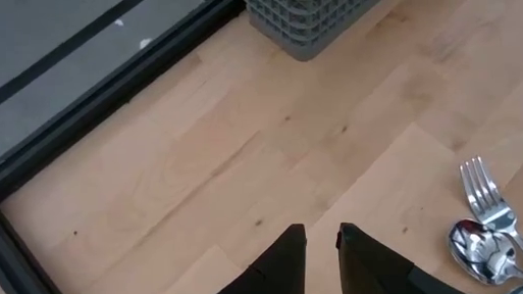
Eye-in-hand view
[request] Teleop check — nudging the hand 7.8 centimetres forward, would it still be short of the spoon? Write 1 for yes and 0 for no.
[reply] 1
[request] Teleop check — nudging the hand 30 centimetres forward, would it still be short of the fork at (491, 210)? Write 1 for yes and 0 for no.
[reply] 0
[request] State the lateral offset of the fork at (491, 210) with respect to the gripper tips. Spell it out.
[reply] Fifteen centimetres right
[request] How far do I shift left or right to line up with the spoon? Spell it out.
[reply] Thirteen centimetres right
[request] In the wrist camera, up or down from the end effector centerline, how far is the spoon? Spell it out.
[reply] Seven centimetres down
